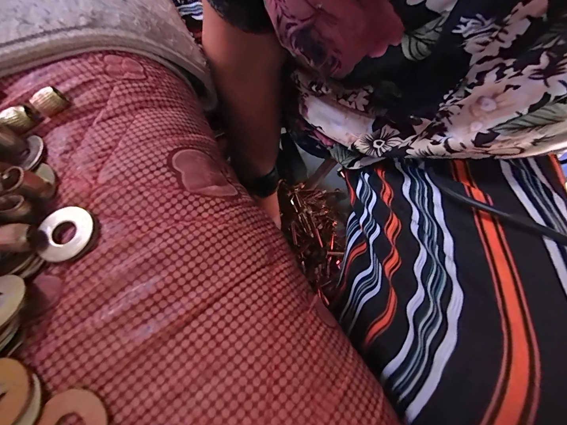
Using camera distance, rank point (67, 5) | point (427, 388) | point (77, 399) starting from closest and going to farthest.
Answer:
point (77, 399), point (427, 388), point (67, 5)

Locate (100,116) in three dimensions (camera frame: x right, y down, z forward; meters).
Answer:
(-0.099, -0.052, 0.151)

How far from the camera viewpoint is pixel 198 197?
0.138 m

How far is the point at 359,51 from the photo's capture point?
178mm

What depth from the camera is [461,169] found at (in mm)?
215

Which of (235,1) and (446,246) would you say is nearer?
(446,246)

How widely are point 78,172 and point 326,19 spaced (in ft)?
0.534

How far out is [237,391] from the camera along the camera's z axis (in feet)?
0.339

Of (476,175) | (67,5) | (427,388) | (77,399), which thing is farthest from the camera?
(476,175)

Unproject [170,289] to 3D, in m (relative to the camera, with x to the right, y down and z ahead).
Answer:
(-0.047, 0.032, 0.115)

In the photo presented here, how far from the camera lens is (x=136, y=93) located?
0.163 m

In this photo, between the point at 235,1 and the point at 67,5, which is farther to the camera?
the point at 235,1

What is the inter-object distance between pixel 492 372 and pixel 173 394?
0.443 feet

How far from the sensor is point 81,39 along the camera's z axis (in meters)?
0.161

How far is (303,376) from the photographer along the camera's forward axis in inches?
4.35

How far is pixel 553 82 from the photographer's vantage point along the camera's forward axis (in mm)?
145

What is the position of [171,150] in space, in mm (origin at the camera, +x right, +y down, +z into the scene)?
(-59, -32, 147)

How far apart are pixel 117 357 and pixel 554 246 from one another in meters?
0.222

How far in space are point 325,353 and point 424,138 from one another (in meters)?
0.173

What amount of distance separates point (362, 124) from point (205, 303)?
8.17 inches

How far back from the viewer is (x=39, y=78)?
0.154m

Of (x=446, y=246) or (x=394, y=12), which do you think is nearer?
(x=394, y=12)

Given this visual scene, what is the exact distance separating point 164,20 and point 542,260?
0.299m
